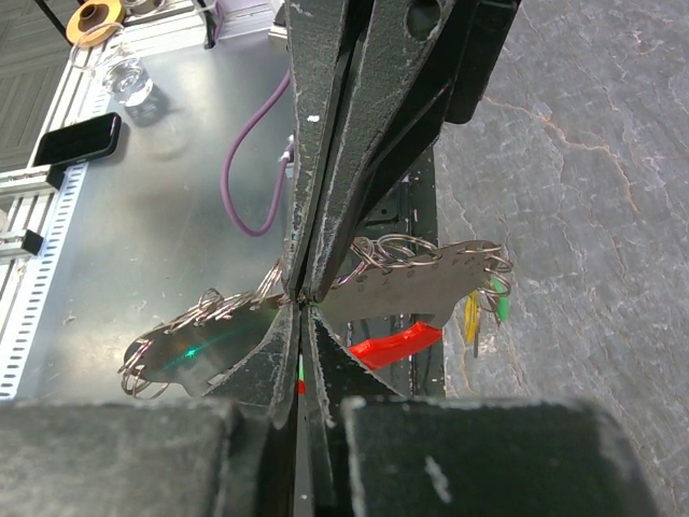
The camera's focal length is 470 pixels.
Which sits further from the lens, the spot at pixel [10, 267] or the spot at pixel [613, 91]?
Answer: The spot at pixel [10, 267].
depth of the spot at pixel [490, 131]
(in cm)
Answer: 53.1 cm.
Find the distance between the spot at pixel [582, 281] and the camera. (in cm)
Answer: 44.0 cm.
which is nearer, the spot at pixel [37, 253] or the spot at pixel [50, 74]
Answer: The spot at pixel [37, 253].
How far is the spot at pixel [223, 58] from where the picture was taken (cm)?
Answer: 69.2 cm.
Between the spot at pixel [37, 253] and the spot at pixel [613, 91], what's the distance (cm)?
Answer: 73.9 cm.
